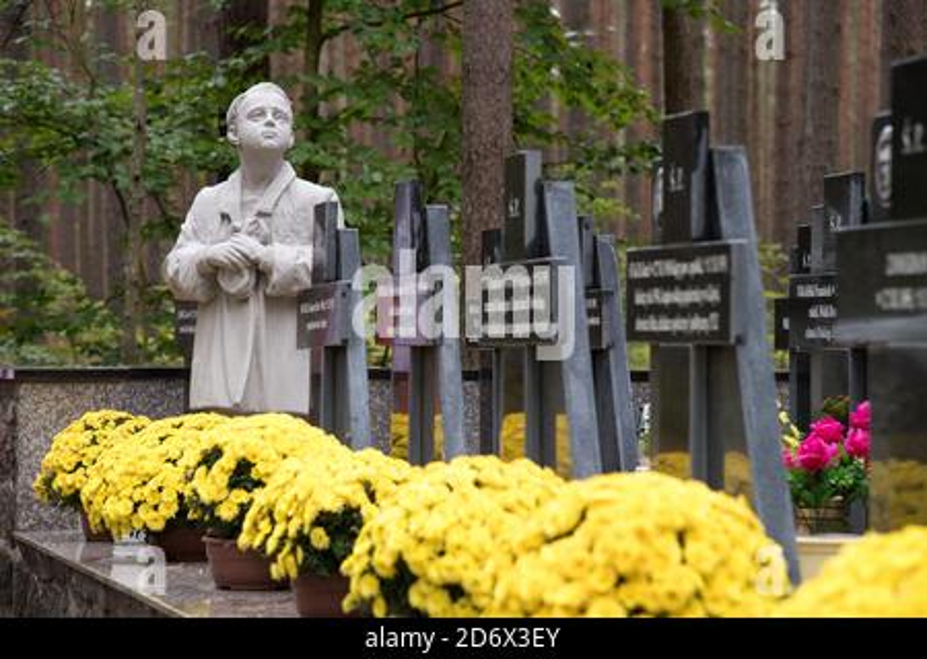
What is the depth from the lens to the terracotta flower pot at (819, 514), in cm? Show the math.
Edge pixels: (795, 514), (848, 514)
True size parallel to the image plane ≈ 24.7 cm
Apparent size = 848 − 795 = 53 px
Focal length ≈ 2270 px
Distance from the camera = focal length × true size / apparent size = 2270 × 24.7 / 53 = 1057.9 cm
